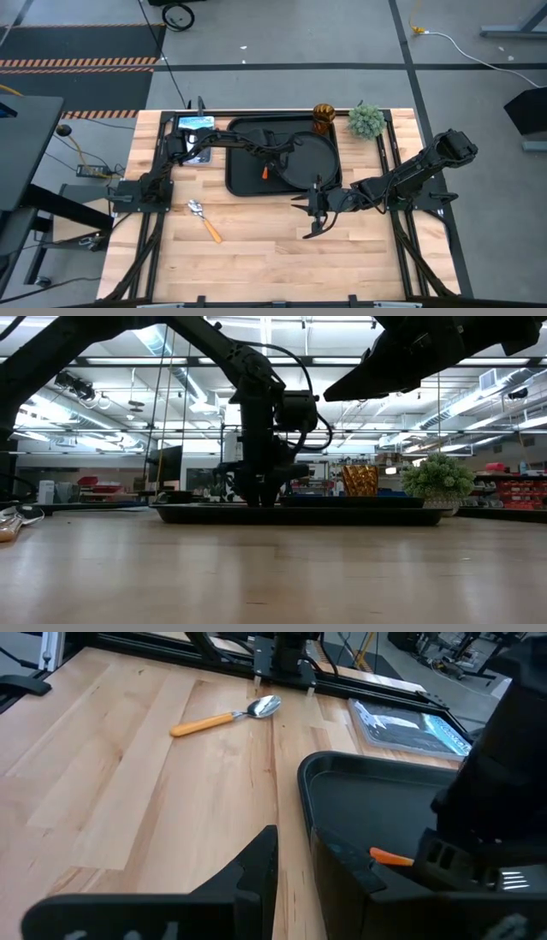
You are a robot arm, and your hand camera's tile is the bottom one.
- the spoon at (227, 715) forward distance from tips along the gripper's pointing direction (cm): 32.6
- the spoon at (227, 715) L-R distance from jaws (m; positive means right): -0.077
